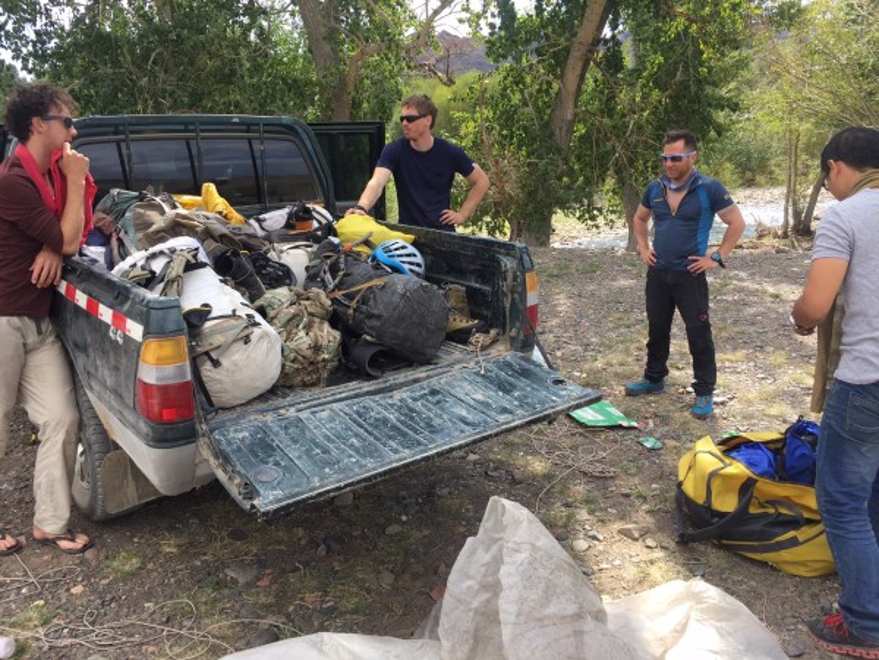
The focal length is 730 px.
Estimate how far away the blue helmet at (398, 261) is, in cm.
396.3
